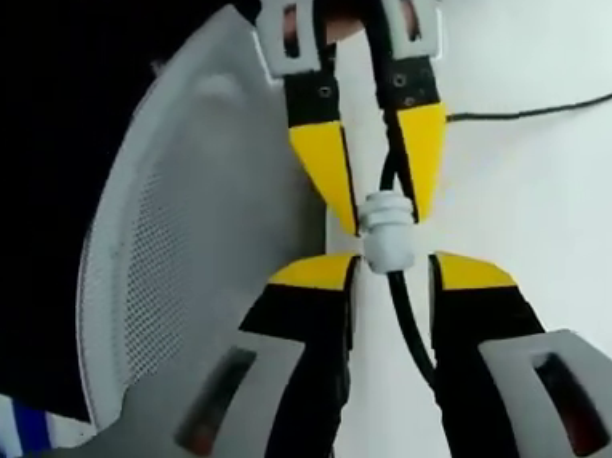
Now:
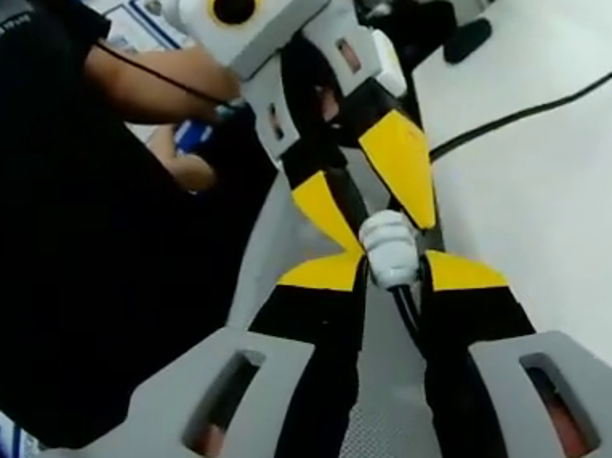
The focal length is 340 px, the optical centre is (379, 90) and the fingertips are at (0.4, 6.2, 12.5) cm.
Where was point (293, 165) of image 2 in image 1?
[298, 96]
